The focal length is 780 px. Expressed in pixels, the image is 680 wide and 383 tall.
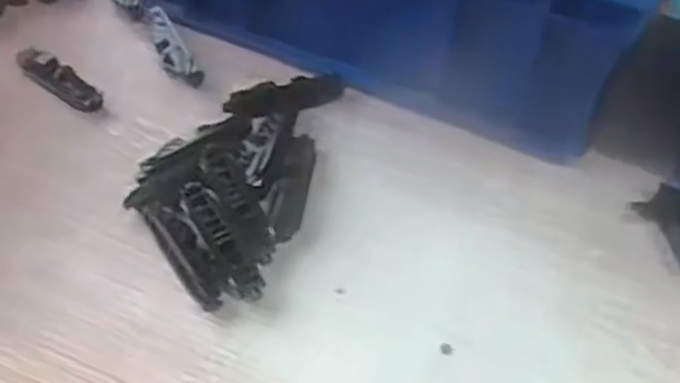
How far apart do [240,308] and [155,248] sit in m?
0.066

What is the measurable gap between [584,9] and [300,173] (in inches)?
7.09

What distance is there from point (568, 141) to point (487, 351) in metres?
0.145

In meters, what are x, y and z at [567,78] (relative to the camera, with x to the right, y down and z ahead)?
(0.126, -0.062, 0.454)

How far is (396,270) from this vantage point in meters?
0.447

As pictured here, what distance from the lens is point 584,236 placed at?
46.9cm

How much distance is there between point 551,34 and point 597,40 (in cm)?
2.3

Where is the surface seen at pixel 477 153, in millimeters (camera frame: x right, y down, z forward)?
(86, -24, 506)

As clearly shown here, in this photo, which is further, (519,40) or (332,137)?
(332,137)

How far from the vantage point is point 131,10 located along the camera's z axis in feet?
1.892

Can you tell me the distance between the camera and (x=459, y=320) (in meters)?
0.429

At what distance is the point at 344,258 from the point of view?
17.71 inches

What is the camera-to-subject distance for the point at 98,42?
1.820 feet

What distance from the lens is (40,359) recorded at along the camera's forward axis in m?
0.393

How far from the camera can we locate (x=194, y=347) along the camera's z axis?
1.339ft

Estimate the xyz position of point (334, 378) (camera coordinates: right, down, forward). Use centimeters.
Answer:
(-0.3, 9.7, 40.3)

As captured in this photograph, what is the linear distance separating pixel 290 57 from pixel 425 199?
0.474 ft

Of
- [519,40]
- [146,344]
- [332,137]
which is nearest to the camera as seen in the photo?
[146,344]

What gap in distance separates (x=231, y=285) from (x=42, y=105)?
0.205 metres

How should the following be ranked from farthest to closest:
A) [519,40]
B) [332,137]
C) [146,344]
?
[332,137], [519,40], [146,344]

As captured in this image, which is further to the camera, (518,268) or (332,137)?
(332,137)

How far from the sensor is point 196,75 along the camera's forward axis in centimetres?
52.6
